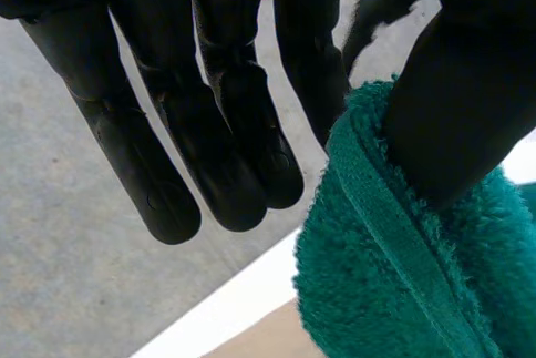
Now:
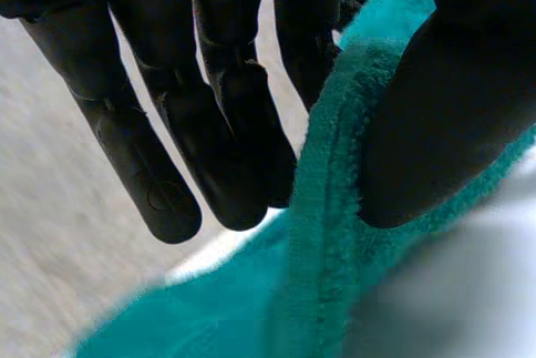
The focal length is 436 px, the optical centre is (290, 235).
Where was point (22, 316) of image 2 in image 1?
[195, 253]
